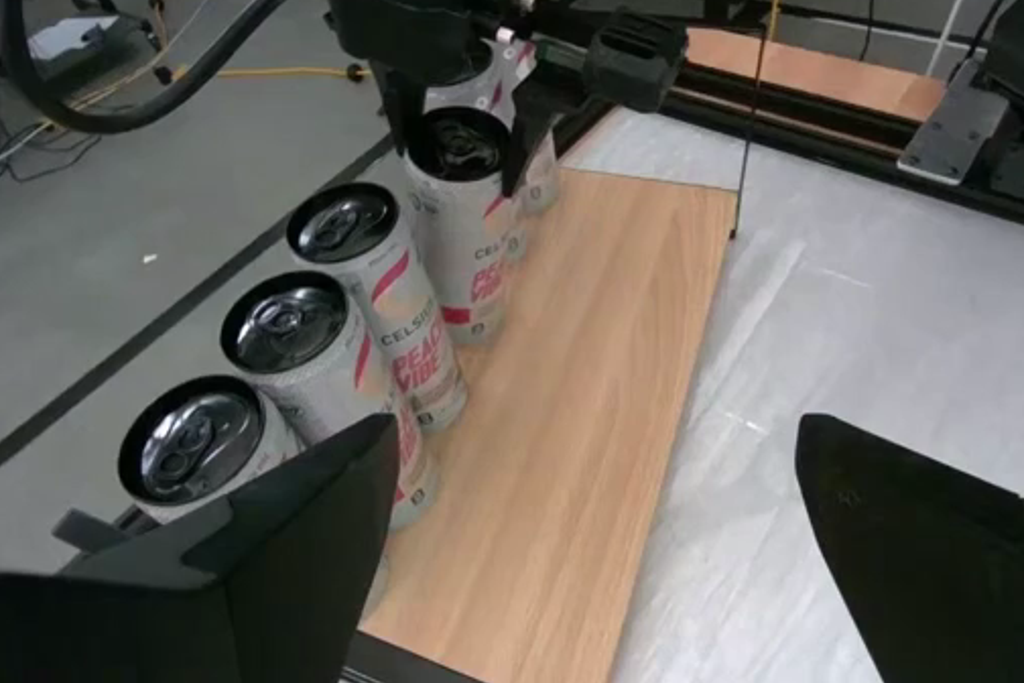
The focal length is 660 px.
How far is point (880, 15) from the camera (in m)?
2.276
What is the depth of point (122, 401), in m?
1.598
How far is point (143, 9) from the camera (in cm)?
300.0
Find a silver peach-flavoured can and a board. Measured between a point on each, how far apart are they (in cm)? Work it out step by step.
Silver peach-flavoured can: pixel (456, 139), depth ≈ 33.3 cm
Board: pixel (515, 562), depth ≈ 35.1 cm
Difference across the image ≈ 22.3 cm
Depth difference = 35.1 − 33.3 = 1.8 cm
Straight-line distance = √(difference across the image² + depth difference²) = √(22.3² + 1.8²) = 22.4 cm
